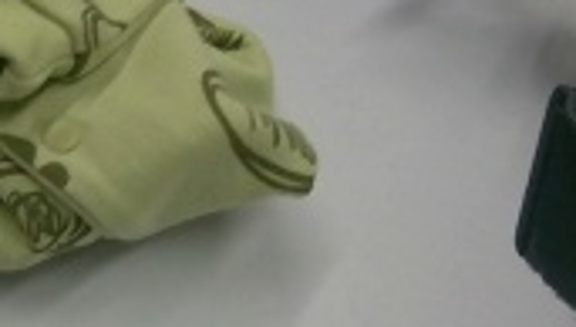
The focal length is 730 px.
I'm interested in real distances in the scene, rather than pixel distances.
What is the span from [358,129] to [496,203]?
5.7cm

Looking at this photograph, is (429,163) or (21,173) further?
(429,163)

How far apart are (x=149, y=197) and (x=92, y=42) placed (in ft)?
0.129

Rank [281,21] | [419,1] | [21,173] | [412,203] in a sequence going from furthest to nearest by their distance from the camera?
[419,1], [281,21], [412,203], [21,173]

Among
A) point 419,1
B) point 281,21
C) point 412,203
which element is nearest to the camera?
point 412,203

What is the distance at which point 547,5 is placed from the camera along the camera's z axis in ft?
1.589

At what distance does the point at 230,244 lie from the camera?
0.725 feet

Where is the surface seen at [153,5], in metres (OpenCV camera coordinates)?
(-0.036, -0.042, 0.191)

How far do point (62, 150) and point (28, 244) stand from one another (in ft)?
0.078

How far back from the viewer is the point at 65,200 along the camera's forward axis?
0.158 m

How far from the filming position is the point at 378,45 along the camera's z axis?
0.372m

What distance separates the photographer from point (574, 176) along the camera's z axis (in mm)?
86

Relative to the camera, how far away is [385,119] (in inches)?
12.56

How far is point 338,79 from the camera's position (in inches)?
13.16

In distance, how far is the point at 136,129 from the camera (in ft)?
0.550

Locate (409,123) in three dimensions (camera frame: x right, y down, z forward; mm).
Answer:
(48, -17, 324)

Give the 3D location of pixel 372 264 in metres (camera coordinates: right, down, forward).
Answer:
(0.024, 0.031, 0.239)

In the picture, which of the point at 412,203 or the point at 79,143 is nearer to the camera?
the point at 79,143

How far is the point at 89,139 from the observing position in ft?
0.536

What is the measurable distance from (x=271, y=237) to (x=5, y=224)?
91 millimetres

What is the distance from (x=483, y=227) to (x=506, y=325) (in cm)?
4.8

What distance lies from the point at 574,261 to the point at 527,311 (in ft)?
0.555
